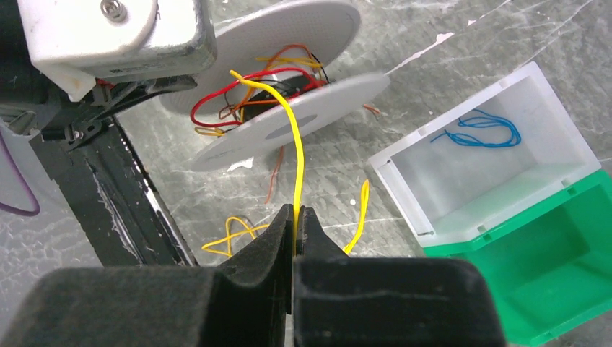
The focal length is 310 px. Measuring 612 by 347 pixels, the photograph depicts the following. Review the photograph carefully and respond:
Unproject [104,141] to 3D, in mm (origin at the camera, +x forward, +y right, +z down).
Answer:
(433, -289, -43)

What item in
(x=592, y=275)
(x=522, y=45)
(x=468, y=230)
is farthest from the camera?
(x=522, y=45)

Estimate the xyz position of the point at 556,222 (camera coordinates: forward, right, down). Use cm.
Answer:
(37.0, 29.2, 6.0)

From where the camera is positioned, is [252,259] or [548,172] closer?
[252,259]

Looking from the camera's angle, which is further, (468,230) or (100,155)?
(100,155)

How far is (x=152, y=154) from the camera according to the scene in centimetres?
42.7

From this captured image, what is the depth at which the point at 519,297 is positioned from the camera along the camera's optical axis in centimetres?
36.4

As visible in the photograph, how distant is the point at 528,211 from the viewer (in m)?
0.30

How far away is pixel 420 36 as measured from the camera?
0.38m

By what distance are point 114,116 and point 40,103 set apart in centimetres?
33.4

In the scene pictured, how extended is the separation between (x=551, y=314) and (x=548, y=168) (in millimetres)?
150

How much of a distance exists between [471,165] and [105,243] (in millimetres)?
496

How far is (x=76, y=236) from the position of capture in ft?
1.44

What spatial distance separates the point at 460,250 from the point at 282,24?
0.28m

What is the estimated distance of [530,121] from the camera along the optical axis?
33.7 cm

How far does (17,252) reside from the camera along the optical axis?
45.2cm

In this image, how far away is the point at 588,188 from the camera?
11.54 inches

